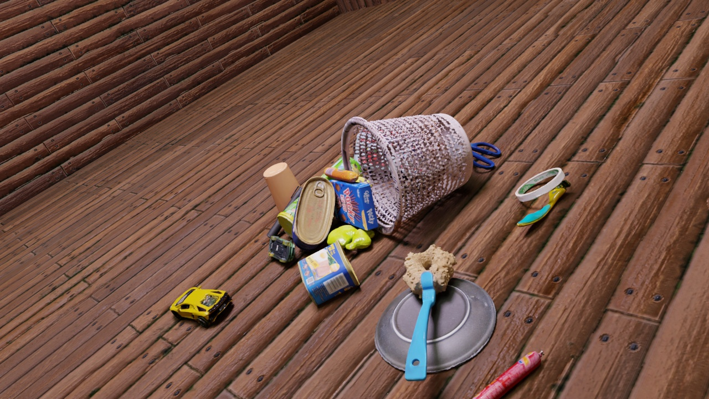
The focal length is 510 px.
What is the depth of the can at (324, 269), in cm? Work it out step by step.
Edge pixels: (305, 287), (350, 264)
Real size ≈ 8.9 cm
Size in pixels = √((350 − 305)² + (287 − 264)²) = 51 px
Depth = focal length × real size / size in pixels = 510 × 8.9 / 51 = 89.0 cm
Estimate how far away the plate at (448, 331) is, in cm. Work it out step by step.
Edge pixels: (376, 325), (495, 325)
Real size ≈ 17.0 cm
Size in pixels = 495 − 376 = 119 px
Depth = focal length × real size / size in pixels = 510 × 17.0 / 119 = 72.9 cm
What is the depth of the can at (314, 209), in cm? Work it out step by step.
Edge pixels: (323, 177), (305, 250)
Real size ≈ 15.1 cm
Size in pixels = √((323 − 305)² + (250 − 177)²) = 75 px
Depth = focal length × real size / size in pixels = 510 × 15.1 / 75 = 102.7 cm
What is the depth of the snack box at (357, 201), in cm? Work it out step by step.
Edge pixels: (330, 180), (378, 226)
Real size ≈ 13.3 cm
Size in pixels = √((378 − 330)² + (226 − 180)²) = 66 px
Depth = focal length × real size / size in pixels = 510 × 13.3 / 66 = 102.8 cm
